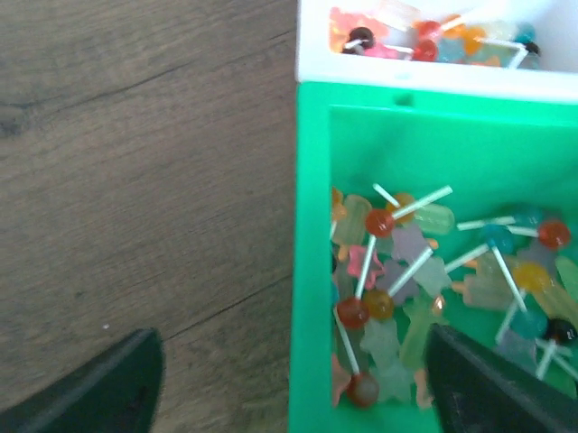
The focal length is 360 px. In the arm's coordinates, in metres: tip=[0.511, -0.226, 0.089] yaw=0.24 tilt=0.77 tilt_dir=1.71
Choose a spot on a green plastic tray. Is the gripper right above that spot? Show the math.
Green plastic tray: at (502, 152)
Going straight down, the gripper lands at: (294, 348)
Offset right in the image ~ 0.086 m
Offset up in the image ~ 0.072 m
Image right, in the arm's axes = (cos(yaw), sin(yaw)) = (cos(0.24), sin(0.24)) = (0.971, 0.238)
Image up, in the arm's axes = (-sin(yaw), cos(yaw)) = (-0.238, 0.971)
Move = offset right * image right + offset up * image up = 0.086 * (0.971, 0.238) + 0.072 * (-0.238, 0.971) = (0.066, 0.090) m
New position = tip + move = (0.511, -0.226) + (0.066, 0.090) = (0.577, -0.136) m
Length of the move = sqrt(0.066**2 + 0.090**2) = 0.112 m
Lined up (within 0.02 m)? 0.112 >= 0.02, so no
